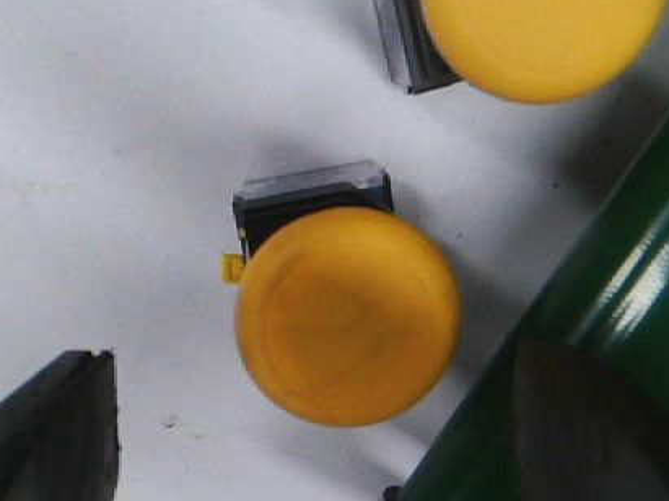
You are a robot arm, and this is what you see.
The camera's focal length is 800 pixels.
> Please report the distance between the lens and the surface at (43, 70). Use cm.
18.8
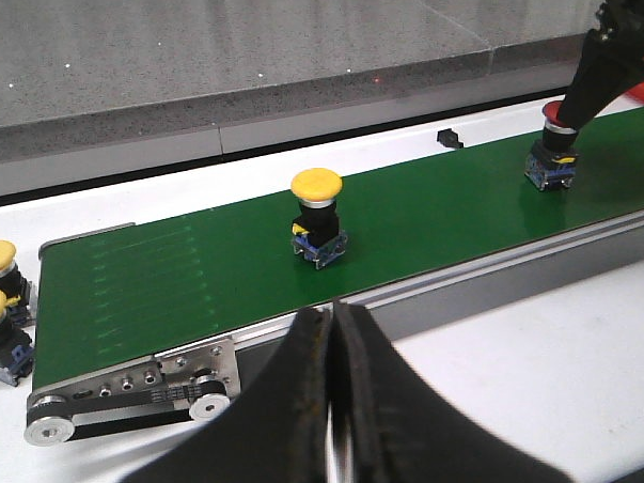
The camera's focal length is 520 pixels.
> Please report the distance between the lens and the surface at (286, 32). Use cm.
75.9
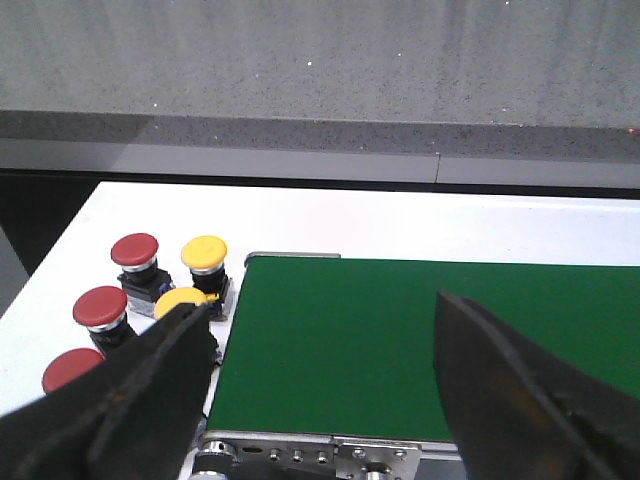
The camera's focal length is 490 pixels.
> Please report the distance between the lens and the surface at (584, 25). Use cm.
74.2
